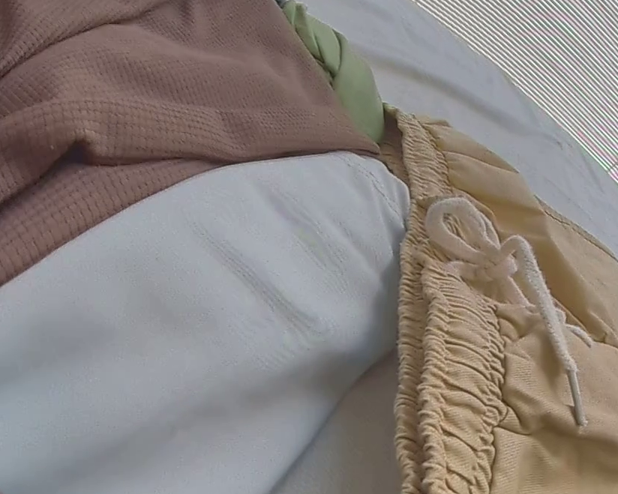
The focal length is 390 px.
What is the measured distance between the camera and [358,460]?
134 mm

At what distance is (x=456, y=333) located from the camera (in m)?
0.111

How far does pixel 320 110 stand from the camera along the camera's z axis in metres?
0.214

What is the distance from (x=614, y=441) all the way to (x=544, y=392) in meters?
0.032

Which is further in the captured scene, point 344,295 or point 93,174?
point 344,295

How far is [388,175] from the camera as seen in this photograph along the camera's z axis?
211 millimetres

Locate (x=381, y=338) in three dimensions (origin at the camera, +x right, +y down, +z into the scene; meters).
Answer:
(0.029, 0.037, 0.156)

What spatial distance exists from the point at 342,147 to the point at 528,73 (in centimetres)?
118.0

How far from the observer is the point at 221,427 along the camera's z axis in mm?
108

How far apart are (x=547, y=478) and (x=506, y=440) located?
0.070 feet

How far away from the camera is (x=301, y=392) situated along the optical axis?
0.428ft

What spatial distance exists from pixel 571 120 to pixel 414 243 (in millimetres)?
1299

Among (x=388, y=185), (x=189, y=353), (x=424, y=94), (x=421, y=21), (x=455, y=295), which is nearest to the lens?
(x=189, y=353)

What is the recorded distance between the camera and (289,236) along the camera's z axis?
14.1cm

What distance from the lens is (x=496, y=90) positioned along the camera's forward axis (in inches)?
26.48

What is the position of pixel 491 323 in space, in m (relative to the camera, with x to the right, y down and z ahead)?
(0.060, 0.024, 0.118)

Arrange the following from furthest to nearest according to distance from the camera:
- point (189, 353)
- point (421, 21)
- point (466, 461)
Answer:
point (421, 21) > point (189, 353) > point (466, 461)

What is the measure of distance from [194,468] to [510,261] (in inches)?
5.33

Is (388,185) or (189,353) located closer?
(189,353)

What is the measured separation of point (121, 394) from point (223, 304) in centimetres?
3.7

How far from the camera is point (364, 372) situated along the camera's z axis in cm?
16.2

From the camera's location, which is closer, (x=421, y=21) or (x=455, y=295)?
(x=455, y=295)

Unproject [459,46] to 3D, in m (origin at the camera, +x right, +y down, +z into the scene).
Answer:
(0.291, -0.447, 0.781)
